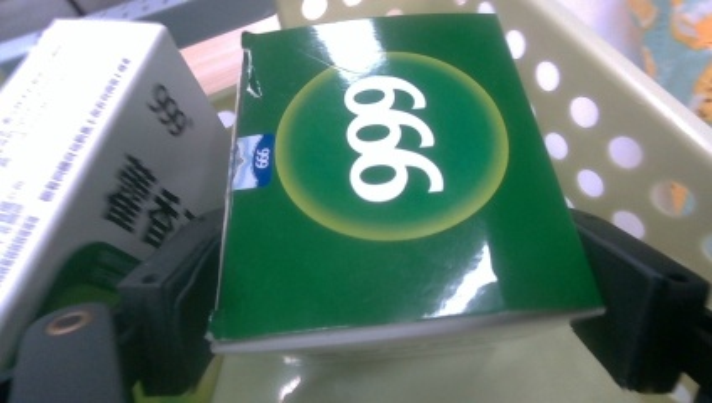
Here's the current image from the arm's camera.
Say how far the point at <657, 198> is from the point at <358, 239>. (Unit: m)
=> 0.08 meters or so.
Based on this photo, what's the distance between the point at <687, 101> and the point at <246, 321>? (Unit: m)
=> Around 0.23 meters, point to point.
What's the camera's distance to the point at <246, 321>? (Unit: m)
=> Roughly 0.06 meters from the viewpoint.
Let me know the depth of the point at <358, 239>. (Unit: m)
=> 0.07 meters, roughly.
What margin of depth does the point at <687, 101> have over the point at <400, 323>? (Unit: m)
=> 0.11 meters.
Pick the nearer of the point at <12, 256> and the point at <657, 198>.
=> The point at <12, 256>, I think.
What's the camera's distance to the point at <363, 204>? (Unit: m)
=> It's 0.08 meters away.
